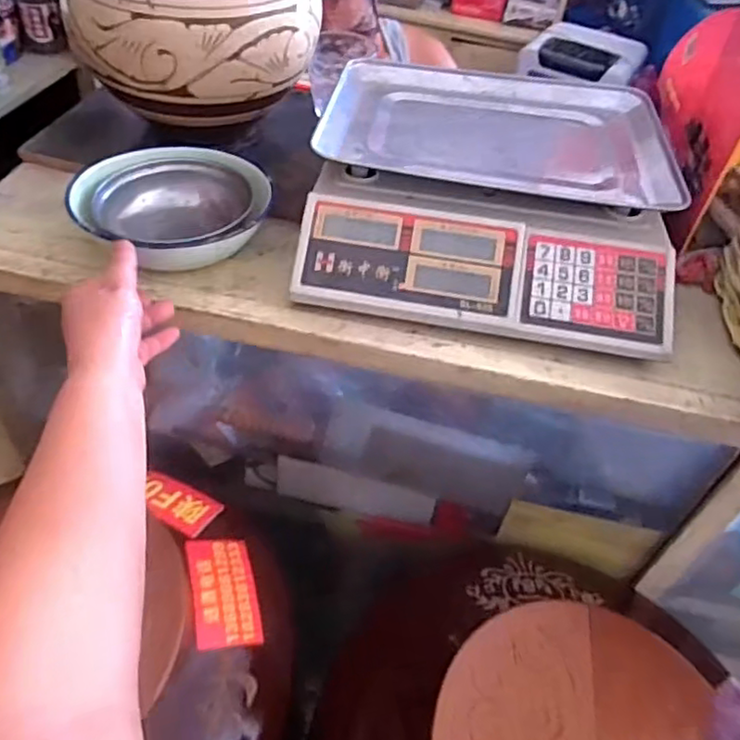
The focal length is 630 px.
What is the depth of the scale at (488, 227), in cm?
63.4
